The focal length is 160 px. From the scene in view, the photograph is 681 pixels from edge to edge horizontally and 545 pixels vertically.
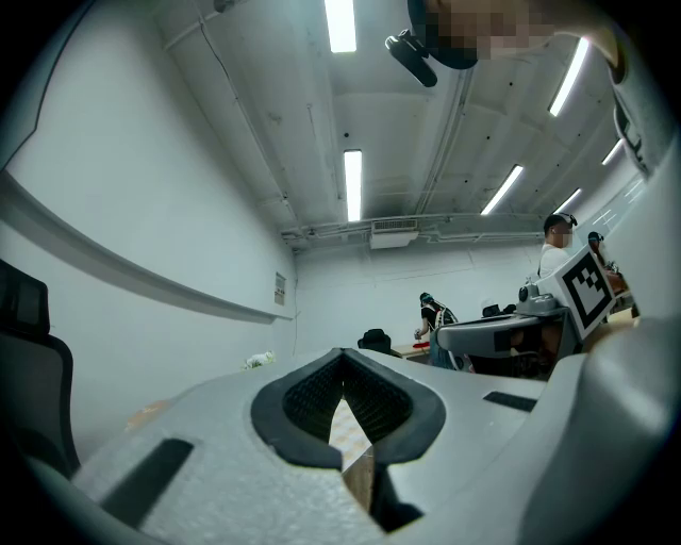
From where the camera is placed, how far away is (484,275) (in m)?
3.44

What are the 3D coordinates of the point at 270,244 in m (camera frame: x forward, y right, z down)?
(2.604, -1.268, -0.462)

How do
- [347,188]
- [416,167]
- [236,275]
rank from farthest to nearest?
[416,167] > [347,188] > [236,275]

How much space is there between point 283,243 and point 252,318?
1.70m

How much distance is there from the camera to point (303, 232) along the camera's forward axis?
3.12 m

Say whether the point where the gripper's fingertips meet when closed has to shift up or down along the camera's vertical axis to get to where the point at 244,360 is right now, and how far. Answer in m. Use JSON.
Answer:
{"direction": "down", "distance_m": 1.096}

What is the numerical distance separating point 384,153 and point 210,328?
124.86 inches

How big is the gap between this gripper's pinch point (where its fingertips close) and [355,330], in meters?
3.32

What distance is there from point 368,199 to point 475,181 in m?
2.53

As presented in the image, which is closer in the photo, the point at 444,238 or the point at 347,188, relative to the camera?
the point at 347,188

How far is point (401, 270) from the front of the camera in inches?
141.64

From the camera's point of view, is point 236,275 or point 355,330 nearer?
point 236,275

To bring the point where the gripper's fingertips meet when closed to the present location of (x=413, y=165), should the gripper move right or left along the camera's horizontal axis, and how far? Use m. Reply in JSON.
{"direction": "right", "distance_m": 1.138}

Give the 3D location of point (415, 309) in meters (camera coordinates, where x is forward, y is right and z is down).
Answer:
(3.283, 1.560, 0.839)

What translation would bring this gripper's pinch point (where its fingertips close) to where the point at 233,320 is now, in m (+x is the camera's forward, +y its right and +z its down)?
(1.567, -1.353, 0.556)

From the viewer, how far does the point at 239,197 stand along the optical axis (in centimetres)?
176.8

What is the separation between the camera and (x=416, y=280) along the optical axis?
3.50 meters

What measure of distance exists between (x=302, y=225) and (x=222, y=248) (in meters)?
1.91

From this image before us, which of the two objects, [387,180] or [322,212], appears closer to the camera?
[387,180]

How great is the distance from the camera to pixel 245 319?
75.13 inches

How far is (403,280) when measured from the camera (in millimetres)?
3517

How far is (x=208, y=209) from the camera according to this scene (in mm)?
1237

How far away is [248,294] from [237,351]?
735 millimetres

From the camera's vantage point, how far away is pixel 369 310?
3330 millimetres

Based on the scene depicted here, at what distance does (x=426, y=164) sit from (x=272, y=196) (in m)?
2.54

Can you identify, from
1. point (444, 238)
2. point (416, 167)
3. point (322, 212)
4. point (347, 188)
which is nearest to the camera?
point (347, 188)

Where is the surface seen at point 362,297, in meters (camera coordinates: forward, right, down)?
(3.432, 0.395, 0.578)
